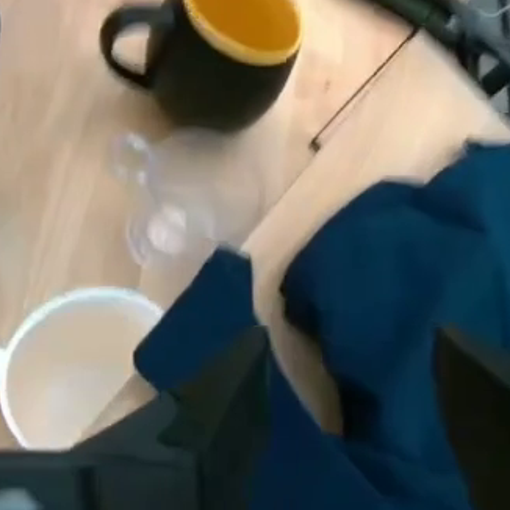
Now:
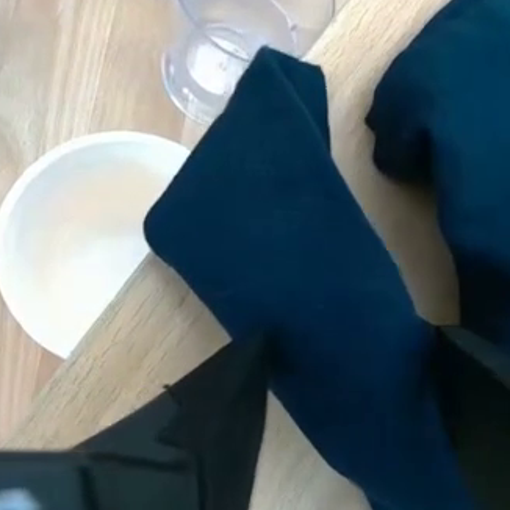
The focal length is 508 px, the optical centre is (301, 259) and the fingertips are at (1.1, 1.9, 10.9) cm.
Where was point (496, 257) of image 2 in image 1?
[359, 384]
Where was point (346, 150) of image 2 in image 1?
[265, 308]
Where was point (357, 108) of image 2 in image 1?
[274, 281]
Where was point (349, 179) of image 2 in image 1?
[268, 327]
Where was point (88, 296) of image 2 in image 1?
[69, 417]
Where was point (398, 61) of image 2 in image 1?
[300, 254]
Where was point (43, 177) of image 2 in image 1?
[45, 321]
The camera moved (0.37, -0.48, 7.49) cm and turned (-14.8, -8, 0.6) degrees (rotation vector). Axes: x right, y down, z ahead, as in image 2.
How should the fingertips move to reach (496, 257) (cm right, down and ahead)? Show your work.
Match in image 1: (359, 384)
Lens distortion: small
With the camera's turn undone = (359, 384) rotated by (14.8, 8, -0.6) degrees = (431, 251)
Parallax in x = 431 − 496 = -65 px
Pixels from centre = 431 − 301 = 130 px
Depth = (focal length × move right − pixels from centre × move ahead) ÷ parallax = (508 × 0.37 − 130 × 7.49) ÷ (-65) = (187.96 − 973.7) ÷ (-65) = -785.74 ÷ (-65) = 12.1 cm
Right of the camera = (x − centre x) × depth ÷ focal length = (496 − 301) × 12.1 ÷ 508 = 4.6 cm
Down from the camera = (y − centre y) × depth ÷ focal length = (257 − 259) × 12.1 ÷ 508 = 0.0 cm
From the fingertips = (right, down, depth) − fingertips = (4.6, 0.0, 12.1) − (1.1, 1.9, 10.9) = (3.5, -1.9, 1.2) cm
Between the fingers? no
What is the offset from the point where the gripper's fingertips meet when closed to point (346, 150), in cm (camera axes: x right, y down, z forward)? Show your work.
Match in image 1: (265, 308)
Lens distortion: small
With the camera's turn undone = (265, 308) rotated by (14.8, 8, -0.6) degrees = (336, 176)
Parallax in y = 176 − 150 = 26 px
Pixels from centre = 176 − 259 = -83 px
Depth = (focal length × move down − pixels from centre × move ahead) ÷ parallax = (508 × (-0.48) − (-83) × 7.49) ÷ 26 = (-243.84 − (-621.67)) ÷ 26 = 377.83 ÷ 26 = 14.5 cm
Right of the camera = (x − centre x) × depth ÷ focal length = (346 − 301) × 14.5 ÷ 508 = 1.3 cm
Down from the camera = (y − centre y) × depth ÷ focal length = (150 − 259) × 14.5 ÷ 508 = -3.1 cm
From the fingertips = (right, down, depth) − fingertips = (1.3, -3.1, 14.5) − (1.1, 1.9, 10.9) = (0.2, -5.0, 3.6) cm
Between the fingers? no
